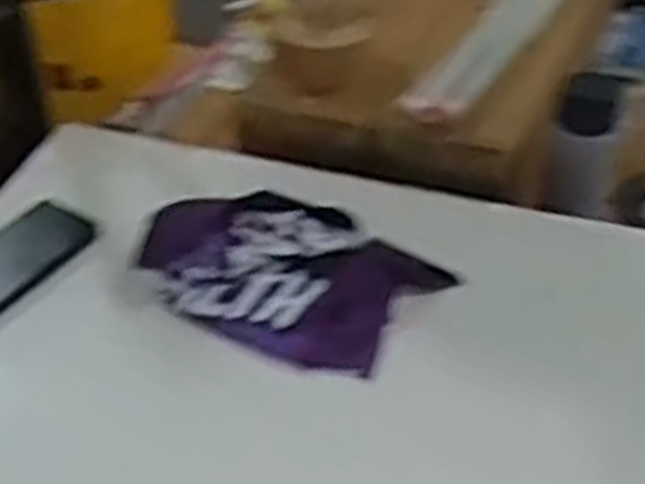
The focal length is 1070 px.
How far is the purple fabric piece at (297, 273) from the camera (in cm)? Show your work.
Opposite edges: (136, 258), (458, 283)
Real size ≈ 29.4 cm
Size in the image = √((458 − 136)² + (283 − 258)²) = 323 px
Distance from the camera = focal length × real size / size in the image = 1070 × 29.4 / 323 = 97.4 cm
